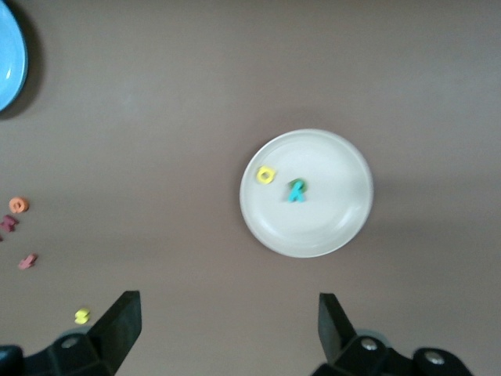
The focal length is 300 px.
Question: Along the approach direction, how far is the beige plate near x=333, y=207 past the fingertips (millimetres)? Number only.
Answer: 318

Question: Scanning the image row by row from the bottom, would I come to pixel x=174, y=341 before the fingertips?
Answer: yes

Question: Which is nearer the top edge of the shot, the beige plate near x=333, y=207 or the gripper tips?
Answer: the beige plate near x=333, y=207

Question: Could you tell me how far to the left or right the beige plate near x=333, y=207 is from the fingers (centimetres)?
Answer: 14.2 to the right

